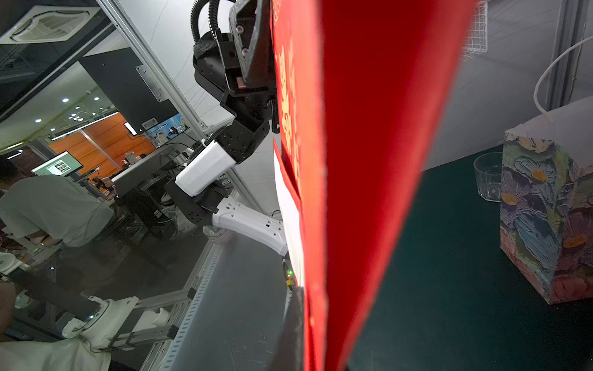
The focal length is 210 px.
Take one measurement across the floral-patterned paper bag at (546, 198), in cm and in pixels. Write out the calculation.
Physical size ≈ 28.9 cm
Edge pixels: (546, 118), (546, 301)
Size in the image = 301 - 118 = 183 px
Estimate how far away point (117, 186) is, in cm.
72.5
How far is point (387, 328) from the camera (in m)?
0.423
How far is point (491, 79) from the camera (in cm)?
58.5
